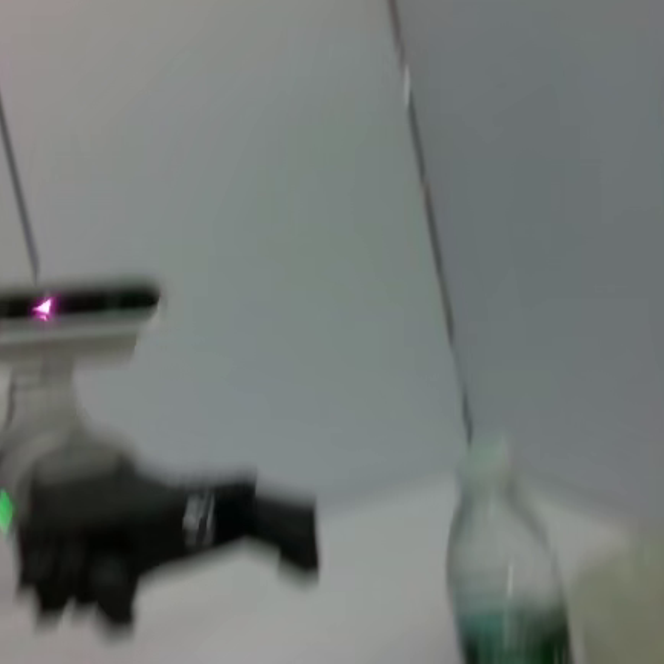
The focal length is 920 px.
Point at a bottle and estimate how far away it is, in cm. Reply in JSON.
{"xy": [502, 576], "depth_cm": 46.9}
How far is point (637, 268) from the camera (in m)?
0.71
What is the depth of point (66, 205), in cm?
84.4
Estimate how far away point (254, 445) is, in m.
0.92
